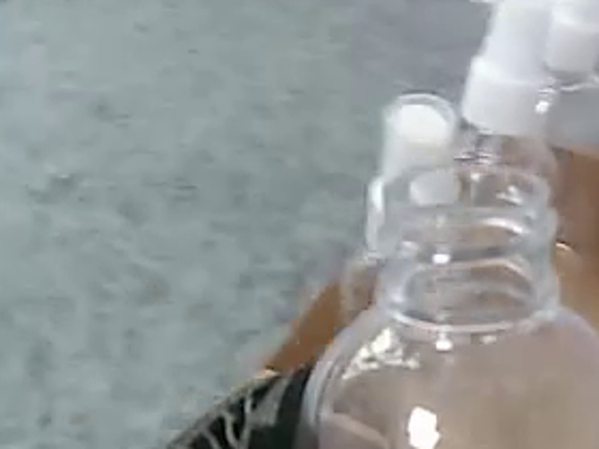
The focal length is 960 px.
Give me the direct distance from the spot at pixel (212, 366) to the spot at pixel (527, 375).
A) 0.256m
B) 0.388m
A
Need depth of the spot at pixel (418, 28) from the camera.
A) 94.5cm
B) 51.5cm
B
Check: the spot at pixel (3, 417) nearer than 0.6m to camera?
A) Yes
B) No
A
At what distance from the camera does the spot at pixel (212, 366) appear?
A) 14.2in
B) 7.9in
A
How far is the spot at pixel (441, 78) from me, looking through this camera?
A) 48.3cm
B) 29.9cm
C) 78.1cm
A
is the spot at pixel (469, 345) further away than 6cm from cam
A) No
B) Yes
B
